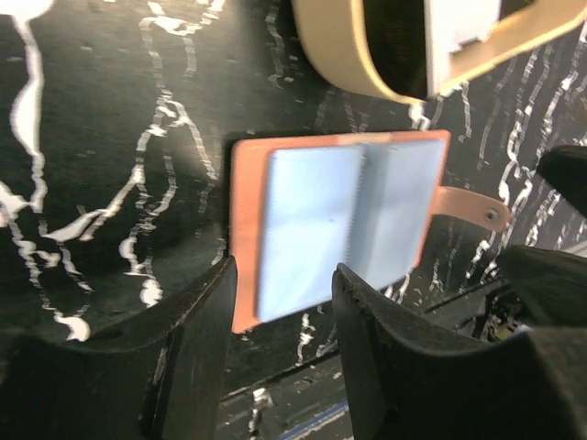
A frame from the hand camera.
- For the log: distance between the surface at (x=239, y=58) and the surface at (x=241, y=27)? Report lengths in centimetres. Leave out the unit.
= 1.1
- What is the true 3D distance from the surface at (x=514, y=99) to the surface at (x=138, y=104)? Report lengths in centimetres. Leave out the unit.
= 27.3
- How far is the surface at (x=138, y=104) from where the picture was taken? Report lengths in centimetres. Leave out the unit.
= 13.2
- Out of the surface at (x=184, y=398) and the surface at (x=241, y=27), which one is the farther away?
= surface at (x=241, y=27)
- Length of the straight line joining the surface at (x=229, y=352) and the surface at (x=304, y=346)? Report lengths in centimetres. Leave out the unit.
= 6.0
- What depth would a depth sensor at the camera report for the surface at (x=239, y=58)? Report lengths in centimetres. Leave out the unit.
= 14.6
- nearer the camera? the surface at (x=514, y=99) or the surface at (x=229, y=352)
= surface at (x=229, y=352)
